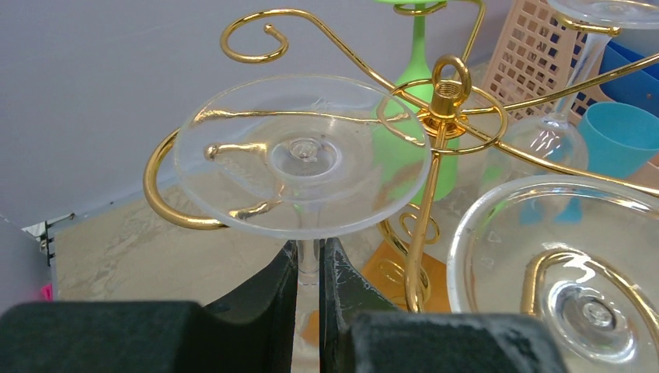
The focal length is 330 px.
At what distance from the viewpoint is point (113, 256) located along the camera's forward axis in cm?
46.4

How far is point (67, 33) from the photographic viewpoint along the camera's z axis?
0.370 metres

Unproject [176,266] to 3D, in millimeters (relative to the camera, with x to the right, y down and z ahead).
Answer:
(-216, 105, 455)

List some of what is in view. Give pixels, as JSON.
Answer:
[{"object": "inverted wine glass", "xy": [304, 155]}, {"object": "wine glass rack", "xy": [448, 87]}]

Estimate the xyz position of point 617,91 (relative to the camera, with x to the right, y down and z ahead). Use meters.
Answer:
(0.438, -0.152, 0.511)

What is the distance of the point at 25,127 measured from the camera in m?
0.410

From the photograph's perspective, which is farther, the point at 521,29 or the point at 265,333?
the point at 521,29

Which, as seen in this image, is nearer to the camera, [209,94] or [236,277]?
[236,277]

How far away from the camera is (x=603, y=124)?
16.03 inches

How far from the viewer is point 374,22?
56.6 cm

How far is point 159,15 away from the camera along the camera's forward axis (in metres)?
0.403

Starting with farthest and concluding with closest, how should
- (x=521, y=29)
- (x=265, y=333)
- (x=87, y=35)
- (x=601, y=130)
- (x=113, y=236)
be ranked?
(x=521, y=29) > (x=113, y=236) > (x=601, y=130) > (x=87, y=35) > (x=265, y=333)

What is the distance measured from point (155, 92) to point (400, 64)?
447 mm

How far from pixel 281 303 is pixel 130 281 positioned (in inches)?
17.69

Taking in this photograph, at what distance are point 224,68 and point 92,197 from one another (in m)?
0.292

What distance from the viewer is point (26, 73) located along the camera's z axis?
0.375 meters

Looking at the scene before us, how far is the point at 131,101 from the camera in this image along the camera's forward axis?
0.454m

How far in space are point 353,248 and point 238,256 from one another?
0.521ft
